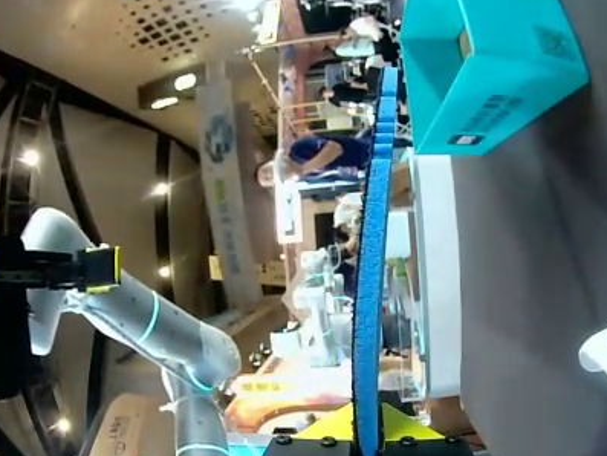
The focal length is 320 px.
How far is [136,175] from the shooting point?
252.62 inches

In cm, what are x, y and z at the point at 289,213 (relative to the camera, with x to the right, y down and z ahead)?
(-31.5, -33.2, 730.5)

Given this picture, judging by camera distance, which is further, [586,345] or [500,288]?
[500,288]

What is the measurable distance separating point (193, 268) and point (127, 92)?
465.6 centimetres

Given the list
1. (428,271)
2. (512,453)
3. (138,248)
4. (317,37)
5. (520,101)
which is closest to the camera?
(520,101)

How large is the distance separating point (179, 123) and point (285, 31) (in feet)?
10.490

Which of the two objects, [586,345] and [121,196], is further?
[121,196]

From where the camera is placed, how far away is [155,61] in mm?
5579

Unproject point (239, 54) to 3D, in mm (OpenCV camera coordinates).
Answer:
(-1426, -3505, 5744)

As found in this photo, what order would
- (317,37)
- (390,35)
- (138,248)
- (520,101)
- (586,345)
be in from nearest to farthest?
(586,345) < (520,101) < (390,35) < (317,37) < (138,248)

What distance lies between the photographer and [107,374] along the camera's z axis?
16.875ft

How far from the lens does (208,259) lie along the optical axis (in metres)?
8.165

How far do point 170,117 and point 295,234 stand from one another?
165.67 inches

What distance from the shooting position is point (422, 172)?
123.9 cm

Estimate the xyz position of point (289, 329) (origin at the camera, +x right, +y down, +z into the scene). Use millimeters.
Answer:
(-107, 694, 2148)

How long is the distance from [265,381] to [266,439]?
154.65 inches

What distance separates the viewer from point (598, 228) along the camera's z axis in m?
0.232

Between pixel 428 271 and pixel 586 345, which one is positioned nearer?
pixel 586 345

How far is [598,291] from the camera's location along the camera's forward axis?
0.751 feet

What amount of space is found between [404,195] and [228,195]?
6.148 m

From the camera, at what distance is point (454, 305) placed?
3.806 feet

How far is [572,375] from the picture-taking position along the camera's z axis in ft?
0.845

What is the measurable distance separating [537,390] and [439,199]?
3.140 feet
